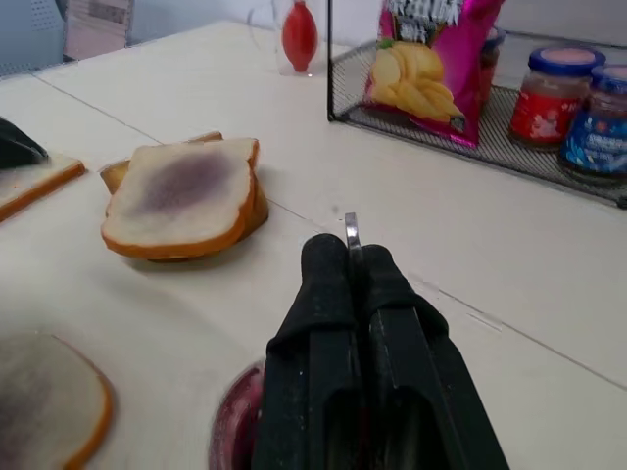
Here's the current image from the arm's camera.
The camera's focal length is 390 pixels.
Please tell me the depth of pixel (453, 106) as seen from the camera. Answer in mm. Digits only.
349
Please tell me the depth of pixel (113, 117) as seen from the camera. Answer in mm. Digits only.
463
Please tell me the depth of pixel (574, 447) as seen from the camera. Answer in mm. Digits only.
174
Please tell me the depth of pixel (167, 177) as seen from the camera. Answer in mm. Digits only.
298
Please tell me the depth of pixel (541, 71) as seen from the camera. Answer in mm. Digits only.
329
Please tell me the depth of pixel (249, 279) as seen from the camera. Answer in mm. Digits only.
256
